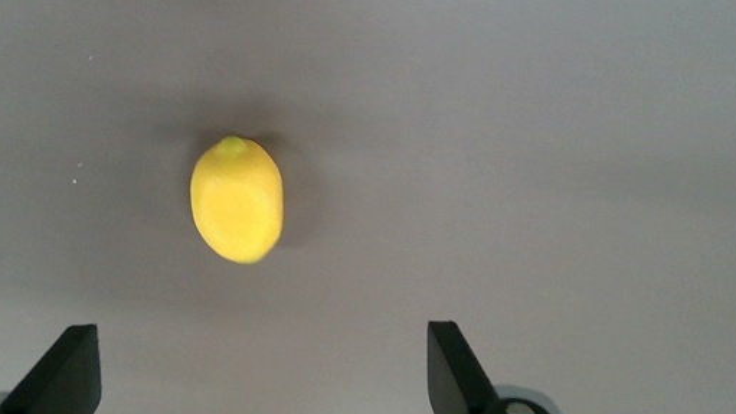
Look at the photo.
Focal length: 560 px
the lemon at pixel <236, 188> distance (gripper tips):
7.6 inches
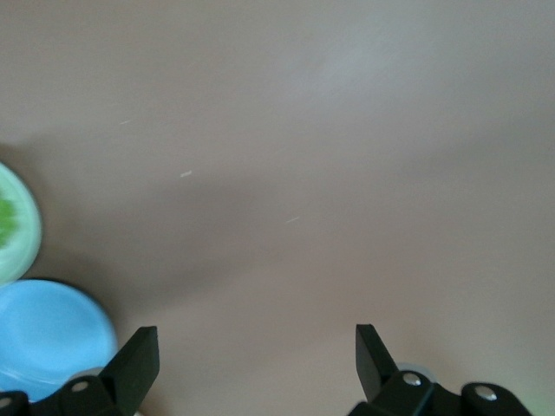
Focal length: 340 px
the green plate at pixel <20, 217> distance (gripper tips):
17.2 inches
